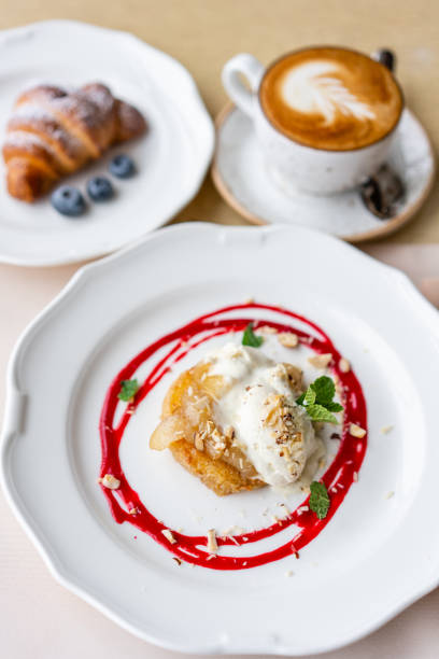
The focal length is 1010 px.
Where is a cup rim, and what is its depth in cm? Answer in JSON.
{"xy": [336, 48], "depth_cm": 66.2}
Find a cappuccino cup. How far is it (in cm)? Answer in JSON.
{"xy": [317, 115], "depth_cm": 63.4}
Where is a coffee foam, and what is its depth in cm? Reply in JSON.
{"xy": [330, 98], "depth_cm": 63.9}
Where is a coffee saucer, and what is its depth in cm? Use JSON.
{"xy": [315, 209], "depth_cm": 67.0}
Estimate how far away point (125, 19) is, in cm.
77.1
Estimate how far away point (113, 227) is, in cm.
65.9
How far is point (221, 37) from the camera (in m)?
0.763
